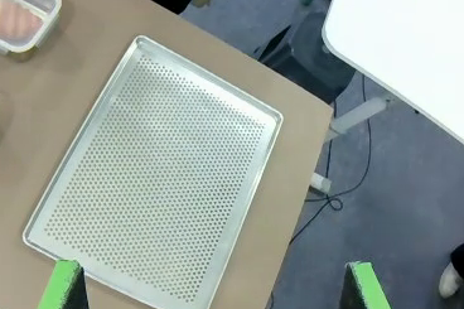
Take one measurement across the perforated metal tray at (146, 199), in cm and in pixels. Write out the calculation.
Real size ~ 30.6 cm
Edges: (77, 136), (243, 221)
Apparent size = sqrt((243 - 77)**2 + (221 - 136)**2) = 186 px
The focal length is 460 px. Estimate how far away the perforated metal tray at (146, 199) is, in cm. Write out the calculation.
Distance = focal length * real size / apparent size = 460 * 30.6 / 186 = 75.7 cm
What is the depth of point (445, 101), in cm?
102.9
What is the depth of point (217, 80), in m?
0.81
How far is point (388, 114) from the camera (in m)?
2.12
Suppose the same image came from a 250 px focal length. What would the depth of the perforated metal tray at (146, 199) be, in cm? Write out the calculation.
Distance = focal length * real size / apparent size = 250 * 30.6 / 186 = 41.1 cm
